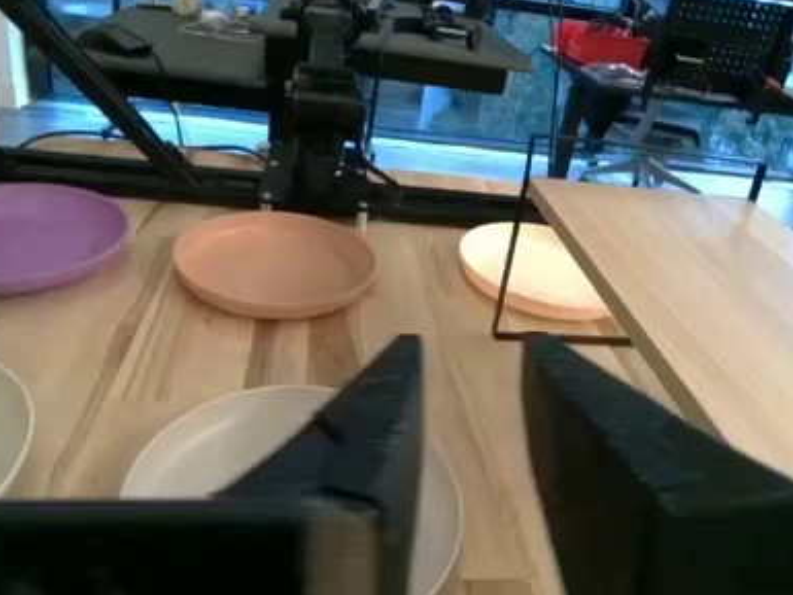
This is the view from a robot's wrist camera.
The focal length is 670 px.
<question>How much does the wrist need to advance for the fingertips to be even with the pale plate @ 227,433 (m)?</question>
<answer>0.265 meters.</answer>
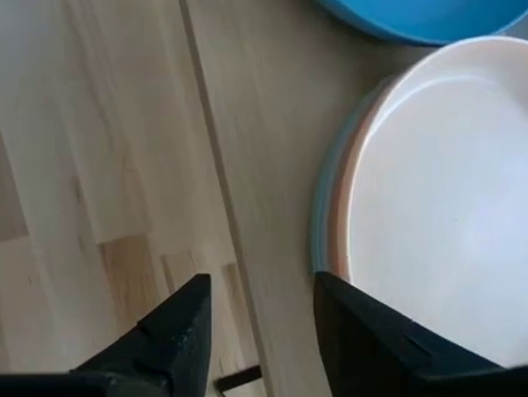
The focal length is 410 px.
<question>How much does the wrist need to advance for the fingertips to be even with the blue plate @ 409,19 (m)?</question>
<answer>0.132 meters.</answer>
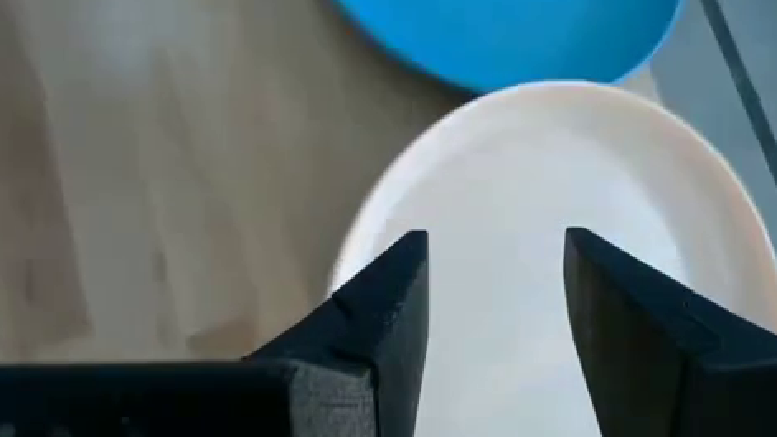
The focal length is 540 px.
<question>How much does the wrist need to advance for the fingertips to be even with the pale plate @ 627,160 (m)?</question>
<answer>0.126 meters.</answer>
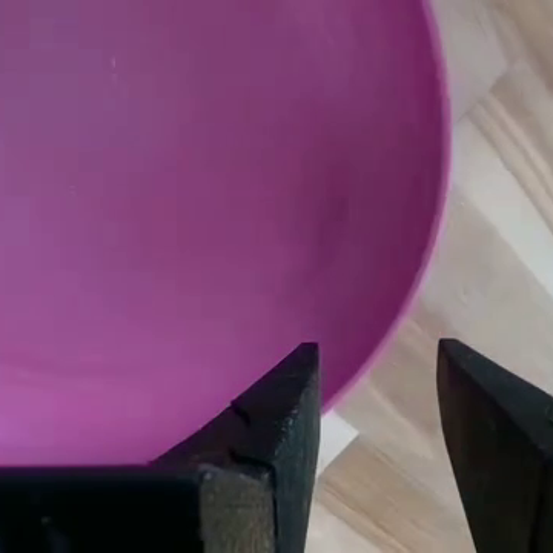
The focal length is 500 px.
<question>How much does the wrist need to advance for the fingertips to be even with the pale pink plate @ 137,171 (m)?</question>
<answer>0.054 meters.</answer>
